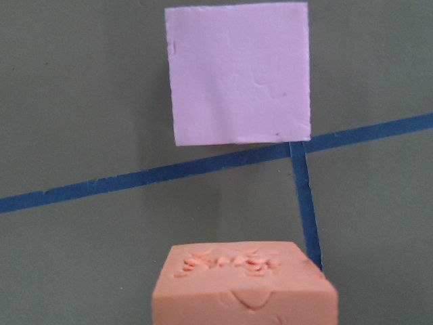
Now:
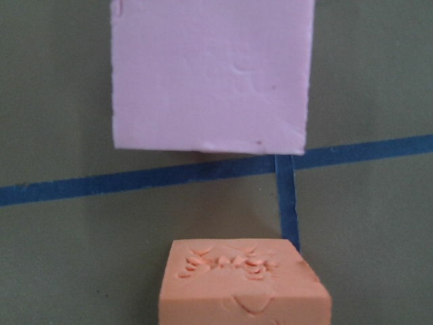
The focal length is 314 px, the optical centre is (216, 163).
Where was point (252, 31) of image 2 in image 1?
[266, 56]
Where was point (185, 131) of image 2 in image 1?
[224, 130]
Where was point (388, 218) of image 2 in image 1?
[386, 187]
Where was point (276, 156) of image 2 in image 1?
[290, 143]
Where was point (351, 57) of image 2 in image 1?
[346, 58]
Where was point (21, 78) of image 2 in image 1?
[88, 98]
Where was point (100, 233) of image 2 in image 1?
[155, 214]
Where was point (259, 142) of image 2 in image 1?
[277, 134]
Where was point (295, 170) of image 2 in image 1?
[306, 153]
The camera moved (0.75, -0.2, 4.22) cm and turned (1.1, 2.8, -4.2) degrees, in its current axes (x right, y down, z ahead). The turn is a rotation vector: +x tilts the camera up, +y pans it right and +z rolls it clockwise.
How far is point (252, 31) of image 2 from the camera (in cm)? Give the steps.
Same point in image 1: (266, 56)
Lens distortion: small
Without the rotation = (266, 56) rotated by (-1.1, -2.8, 4.2) degrees = (257, 67)
Shift in y = 67 - 31 = 36 px
Pixels from centre = 67 - 163 = -96 px
Depth = (focal length × move down - pixels from centre × move ahead) / shift = (314 × (-0.2) - (-96) × 4.22) / 36 = (-62.8 - (-405.12)) / 36 = 342.32 / 36 = 9.5 cm
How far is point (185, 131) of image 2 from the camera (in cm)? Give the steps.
Same point in image 1: (224, 130)
Lens distortion: small
Without the rotation = (224, 130) rotated by (-1.1, -2.8, 4.2) degrees = (211, 136)
Shift in x = 211 - 185 = 26 px
Pixels from centre = 211 - 216 = -5 px
Depth = (focal length × move right - pixels from centre × move ahead) / shift = (314 × 0.75 - (-5) × 4.22) / 26 = (235.5 - (-21.1)) / 26 = 256.6 / 26 = 9.9 cm
